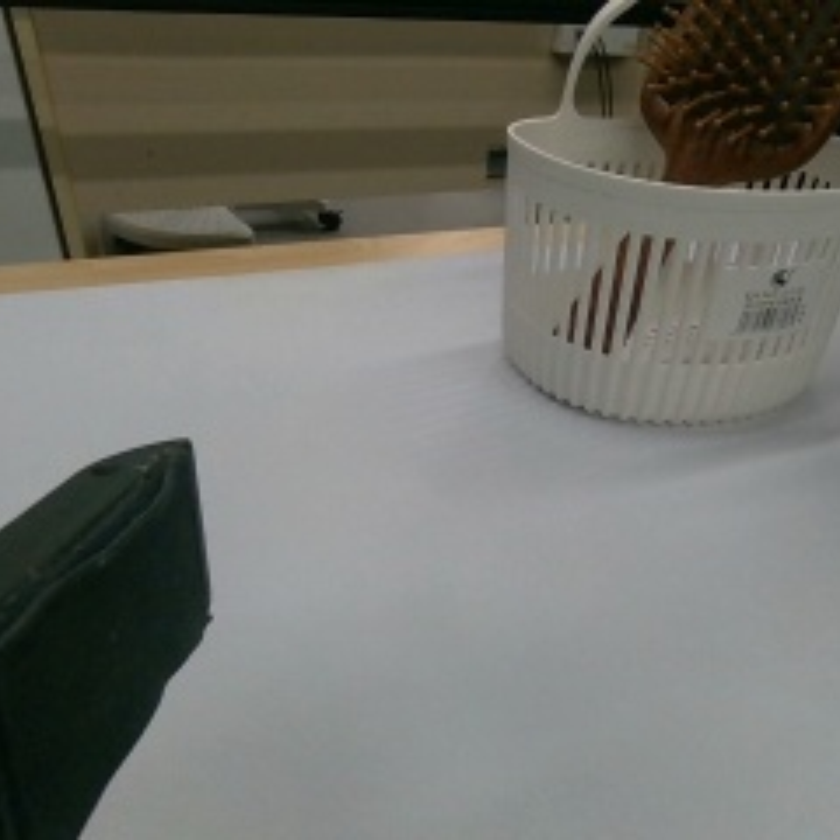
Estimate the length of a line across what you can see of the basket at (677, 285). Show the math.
Actual size ≈ 15.4 cm
Edge pixels: (507, 146), (825, 344)
Size in the image = √((825 − 507)² + (344 − 146)²) = 375 px
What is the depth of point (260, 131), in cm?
136.1
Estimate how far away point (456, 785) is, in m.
0.179
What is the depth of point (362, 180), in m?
1.492
